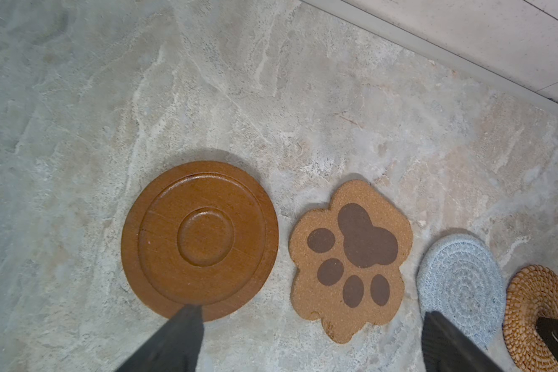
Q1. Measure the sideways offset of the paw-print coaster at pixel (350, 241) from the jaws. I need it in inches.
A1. 1.2 in right

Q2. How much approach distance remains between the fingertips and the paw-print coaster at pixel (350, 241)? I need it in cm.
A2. 12.9 cm

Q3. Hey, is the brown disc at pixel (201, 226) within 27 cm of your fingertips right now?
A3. yes

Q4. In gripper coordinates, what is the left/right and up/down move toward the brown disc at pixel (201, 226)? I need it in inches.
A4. 3.4 in left / 2.2 in down

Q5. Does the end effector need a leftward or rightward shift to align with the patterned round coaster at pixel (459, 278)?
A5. right

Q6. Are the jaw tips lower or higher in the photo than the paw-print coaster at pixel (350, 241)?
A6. lower

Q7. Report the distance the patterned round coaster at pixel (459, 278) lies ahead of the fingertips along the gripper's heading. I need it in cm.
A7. 13.6 cm

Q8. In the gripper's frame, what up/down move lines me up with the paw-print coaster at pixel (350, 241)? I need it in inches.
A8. 3.6 in down

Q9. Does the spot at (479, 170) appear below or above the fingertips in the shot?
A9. above

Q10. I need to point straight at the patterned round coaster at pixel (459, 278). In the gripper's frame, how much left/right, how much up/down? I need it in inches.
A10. 5.6 in right / 5.7 in down

